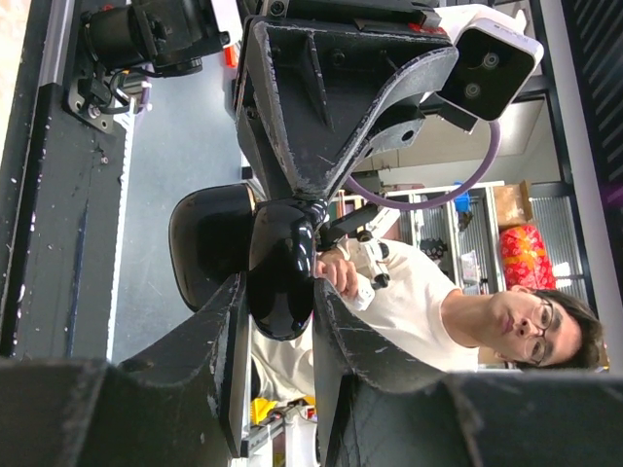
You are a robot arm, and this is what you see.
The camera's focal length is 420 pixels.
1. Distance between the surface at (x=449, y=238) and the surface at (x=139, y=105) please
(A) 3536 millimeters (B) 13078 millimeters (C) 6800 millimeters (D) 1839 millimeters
A
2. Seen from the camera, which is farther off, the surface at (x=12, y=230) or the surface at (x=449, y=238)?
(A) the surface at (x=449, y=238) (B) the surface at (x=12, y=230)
A
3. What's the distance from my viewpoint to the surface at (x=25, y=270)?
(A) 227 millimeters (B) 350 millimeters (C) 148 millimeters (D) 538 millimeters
B
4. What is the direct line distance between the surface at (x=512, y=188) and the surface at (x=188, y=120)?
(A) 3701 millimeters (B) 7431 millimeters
A
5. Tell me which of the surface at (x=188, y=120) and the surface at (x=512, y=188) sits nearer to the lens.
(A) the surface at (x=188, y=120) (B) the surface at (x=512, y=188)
A
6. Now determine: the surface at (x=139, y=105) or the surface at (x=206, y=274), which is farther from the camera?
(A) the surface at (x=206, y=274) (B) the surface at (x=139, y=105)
B
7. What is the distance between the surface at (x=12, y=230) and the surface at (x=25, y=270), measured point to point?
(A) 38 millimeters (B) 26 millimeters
A
